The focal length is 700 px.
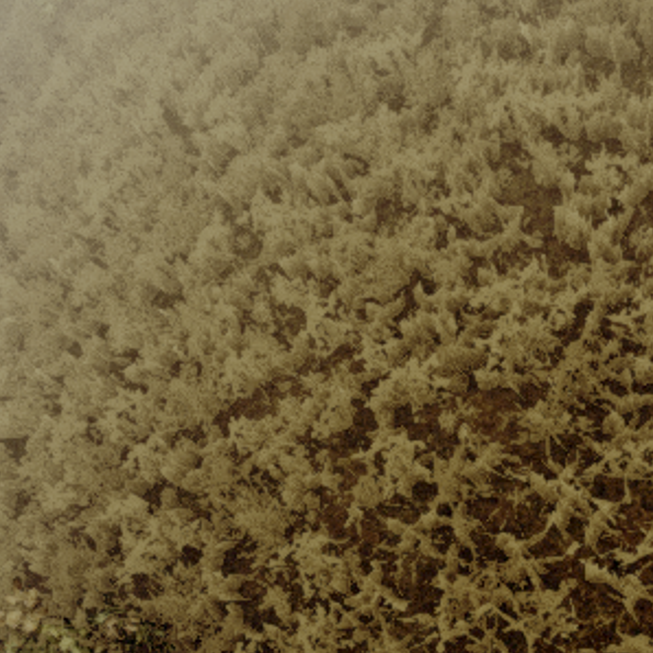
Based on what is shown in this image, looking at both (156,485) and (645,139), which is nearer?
(645,139)

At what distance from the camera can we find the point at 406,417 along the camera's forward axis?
20.7 ft

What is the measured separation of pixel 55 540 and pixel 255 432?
2654mm

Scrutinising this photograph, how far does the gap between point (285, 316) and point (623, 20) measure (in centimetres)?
417

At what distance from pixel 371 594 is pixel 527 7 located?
591 cm

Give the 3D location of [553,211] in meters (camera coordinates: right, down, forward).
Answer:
(1.97, -0.97, 6.67)

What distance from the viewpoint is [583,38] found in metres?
7.29

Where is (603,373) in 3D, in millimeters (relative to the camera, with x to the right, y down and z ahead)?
(2113, 404, 5716)

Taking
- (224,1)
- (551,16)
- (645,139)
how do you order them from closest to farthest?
(645,139) → (551,16) → (224,1)

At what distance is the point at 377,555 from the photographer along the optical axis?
5.83 meters

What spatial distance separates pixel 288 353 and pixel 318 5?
417cm

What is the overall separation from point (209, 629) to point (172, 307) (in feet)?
12.3

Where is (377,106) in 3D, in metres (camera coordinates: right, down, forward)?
(0.50, -2.31, 7.95)

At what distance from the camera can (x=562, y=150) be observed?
6534 millimetres

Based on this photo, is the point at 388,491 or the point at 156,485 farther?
the point at 156,485

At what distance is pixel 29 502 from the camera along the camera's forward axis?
7.31 metres

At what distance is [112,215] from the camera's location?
346 inches

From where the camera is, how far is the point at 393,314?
6.79 meters

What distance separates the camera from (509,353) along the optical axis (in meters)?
5.98

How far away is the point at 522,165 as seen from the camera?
6655 mm

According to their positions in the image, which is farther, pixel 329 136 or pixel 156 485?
pixel 329 136

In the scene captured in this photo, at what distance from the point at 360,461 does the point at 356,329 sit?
151 cm

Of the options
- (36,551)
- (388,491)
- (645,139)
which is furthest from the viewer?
(36,551)
